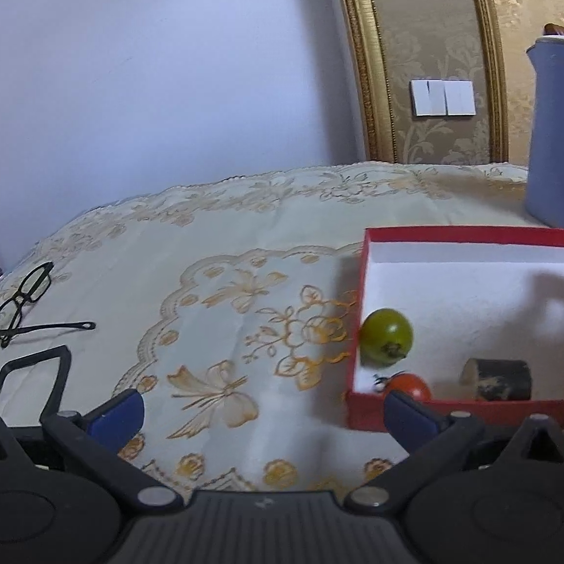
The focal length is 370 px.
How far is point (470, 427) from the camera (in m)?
0.079
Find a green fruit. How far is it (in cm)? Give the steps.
Location: (386, 331)
Opposite edges: (376, 362), (396, 310)
Size in the image = √((396 - 376)² + (362 - 310)²) = 56 px
Physical size ≈ 3.4 cm
Depth = focal length × physical size / size in the image = 370 × 3.4 / 56 = 22.5 cm
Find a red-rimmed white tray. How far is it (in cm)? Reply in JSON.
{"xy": [475, 291], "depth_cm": 25.8}
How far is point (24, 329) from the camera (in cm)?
31.1
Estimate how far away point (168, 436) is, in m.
0.210
